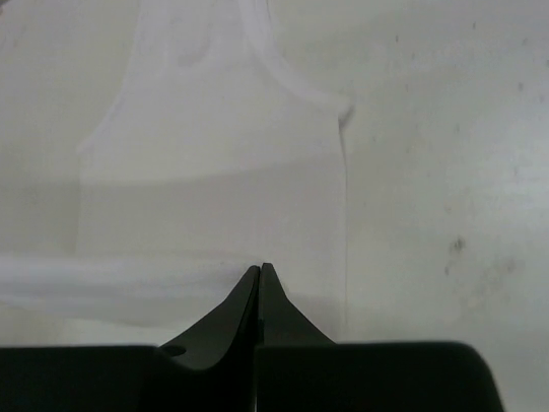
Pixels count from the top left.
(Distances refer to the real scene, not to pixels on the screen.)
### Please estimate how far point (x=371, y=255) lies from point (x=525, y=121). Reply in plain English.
The estimated distance from point (x=525, y=121) to point (x=371, y=255) is 13.1 cm.

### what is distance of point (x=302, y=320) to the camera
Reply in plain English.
The distance from the camera to point (x=302, y=320) is 9.2 cm.

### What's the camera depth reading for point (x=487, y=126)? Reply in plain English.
In this image, the depth of point (x=487, y=126) is roughly 26.1 cm.

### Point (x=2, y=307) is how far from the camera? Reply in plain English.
Relative to the camera, point (x=2, y=307) sits at a depth of 56.0 cm.

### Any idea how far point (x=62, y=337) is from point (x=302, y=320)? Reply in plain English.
Point (x=302, y=320) lies at a distance from point (x=62, y=337) of about 49.0 cm.

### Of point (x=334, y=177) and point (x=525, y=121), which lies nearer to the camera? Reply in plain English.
Between point (x=334, y=177) and point (x=525, y=121), the one that comes first in depth is point (x=525, y=121).

